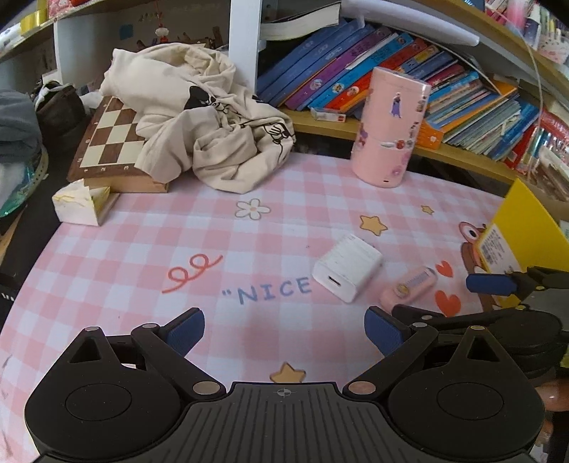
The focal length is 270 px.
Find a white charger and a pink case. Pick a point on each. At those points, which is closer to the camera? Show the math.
White charger: at (346, 267), depth ≈ 22.1 cm
Pink case: at (395, 103), depth ≈ 27.5 cm
Depths: 22.1 < 27.5
Answer: white charger
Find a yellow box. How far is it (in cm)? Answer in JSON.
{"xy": [512, 246], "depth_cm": 22.7}
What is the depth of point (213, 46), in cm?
42.8
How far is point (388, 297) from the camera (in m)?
0.22
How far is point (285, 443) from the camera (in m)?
0.04
